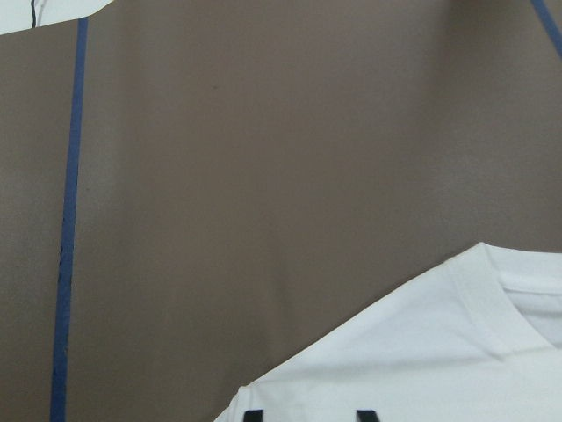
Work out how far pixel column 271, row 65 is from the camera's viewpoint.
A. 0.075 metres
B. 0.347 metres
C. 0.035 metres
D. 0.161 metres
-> B
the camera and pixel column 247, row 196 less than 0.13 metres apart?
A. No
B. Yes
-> A
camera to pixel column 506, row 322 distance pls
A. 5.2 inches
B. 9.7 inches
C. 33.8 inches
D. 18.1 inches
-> B
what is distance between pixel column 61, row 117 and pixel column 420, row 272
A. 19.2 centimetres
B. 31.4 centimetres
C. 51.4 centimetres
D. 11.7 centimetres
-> B
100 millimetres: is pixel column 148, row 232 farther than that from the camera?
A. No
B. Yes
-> B
